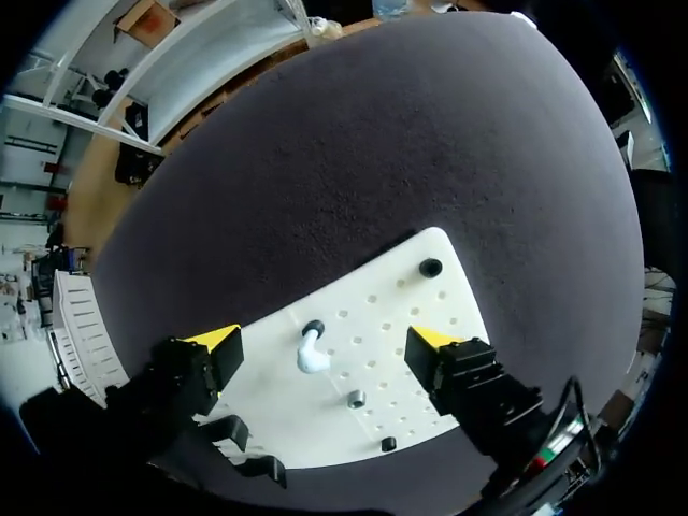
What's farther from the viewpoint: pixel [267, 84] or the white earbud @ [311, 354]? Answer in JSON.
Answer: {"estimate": "pixel [267, 84]"}
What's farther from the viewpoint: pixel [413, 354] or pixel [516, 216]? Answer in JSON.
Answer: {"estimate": "pixel [516, 216]"}
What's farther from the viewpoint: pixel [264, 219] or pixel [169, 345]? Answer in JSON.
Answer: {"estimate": "pixel [264, 219]"}
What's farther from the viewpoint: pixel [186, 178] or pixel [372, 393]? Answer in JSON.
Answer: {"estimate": "pixel [186, 178]"}
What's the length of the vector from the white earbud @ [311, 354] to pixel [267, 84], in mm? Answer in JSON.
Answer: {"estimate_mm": 211}
